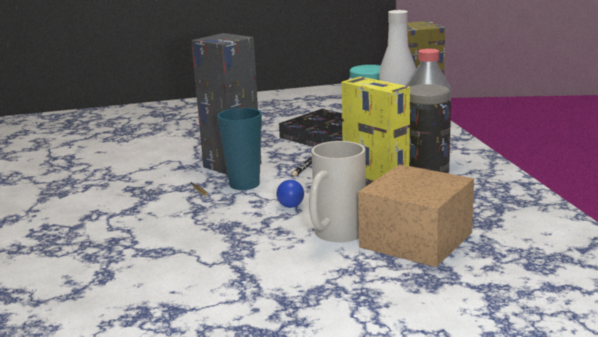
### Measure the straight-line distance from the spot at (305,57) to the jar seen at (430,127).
68.0 cm

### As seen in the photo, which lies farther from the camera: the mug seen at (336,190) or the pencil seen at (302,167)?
The pencil

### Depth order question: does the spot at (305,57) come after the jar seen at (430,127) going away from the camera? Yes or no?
Yes

